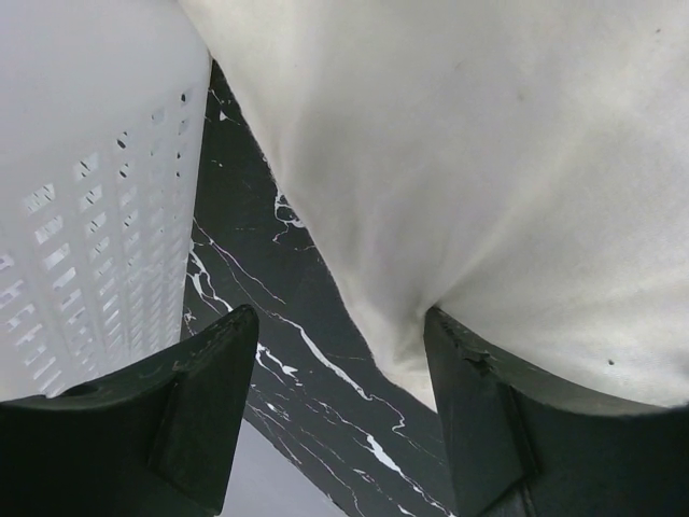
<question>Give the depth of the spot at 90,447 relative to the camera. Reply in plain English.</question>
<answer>The spot at 90,447 is at a depth of 0.055 metres.</answer>
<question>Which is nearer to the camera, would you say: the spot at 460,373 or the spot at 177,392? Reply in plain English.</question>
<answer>Of the two, the spot at 460,373 and the spot at 177,392, the one nearest the camera is the spot at 177,392.</answer>
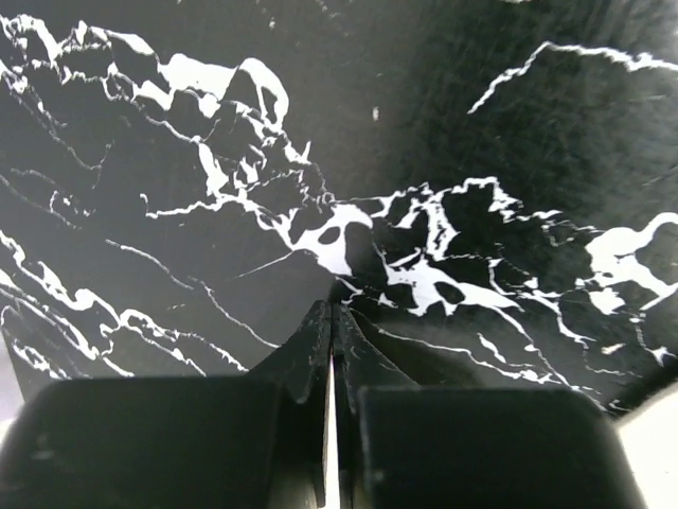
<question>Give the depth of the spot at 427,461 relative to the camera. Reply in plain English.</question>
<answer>The spot at 427,461 is at a depth of 0.030 metres.</answer>
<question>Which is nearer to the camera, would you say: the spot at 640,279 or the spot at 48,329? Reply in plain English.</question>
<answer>Of the two, the spot at 640,279 and the spot at 48,329, the one nearest the camera is the spot at 640,279.</answer>
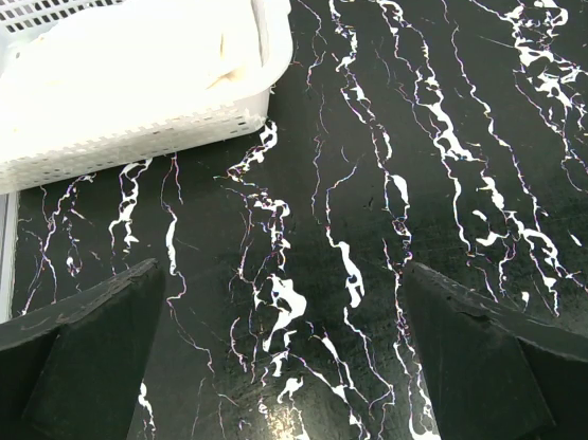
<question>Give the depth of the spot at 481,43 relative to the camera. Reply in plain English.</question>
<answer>The spot at 481,43 is at a depth of 0.379 metres.</answer>
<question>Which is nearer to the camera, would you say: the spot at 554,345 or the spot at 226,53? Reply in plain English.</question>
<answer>Of the two, the spot at 554,345 and the spot at 226,53, the one nearest the camera is the spot at 554,345.</answer>
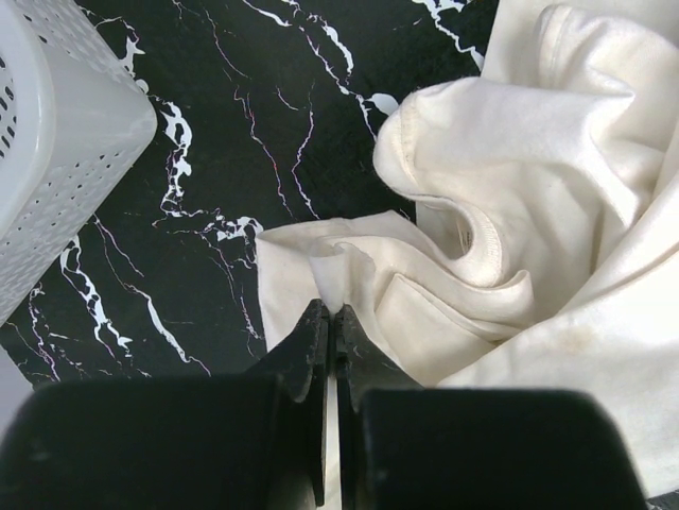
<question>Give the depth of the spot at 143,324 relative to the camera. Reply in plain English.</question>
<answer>The spot at 143,324 is at a depth of 0.278 metres.</answer>
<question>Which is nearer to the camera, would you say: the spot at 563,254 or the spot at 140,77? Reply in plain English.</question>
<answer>Of the two, the spot at 563,254 and the spot at 140,77, the one nearest the camera is the spot at 563,254.</answer>
